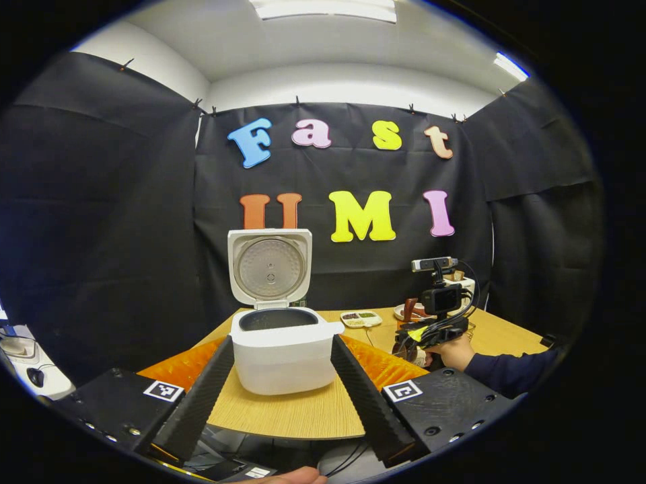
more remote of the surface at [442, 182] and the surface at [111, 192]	surface at [442, 182]
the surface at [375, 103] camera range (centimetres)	112
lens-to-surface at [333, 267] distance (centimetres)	102
